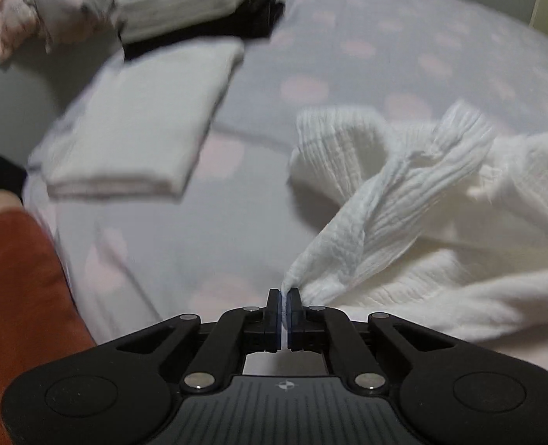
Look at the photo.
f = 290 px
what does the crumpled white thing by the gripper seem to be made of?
soft fabric
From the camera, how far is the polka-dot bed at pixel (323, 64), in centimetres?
42.7
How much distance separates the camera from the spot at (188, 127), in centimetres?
32.5
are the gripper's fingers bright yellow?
no, they're black
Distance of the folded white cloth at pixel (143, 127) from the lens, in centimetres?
33.4
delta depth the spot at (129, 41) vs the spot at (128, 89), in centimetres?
7.0
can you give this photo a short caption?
robot gripper at a crumpled white cloth
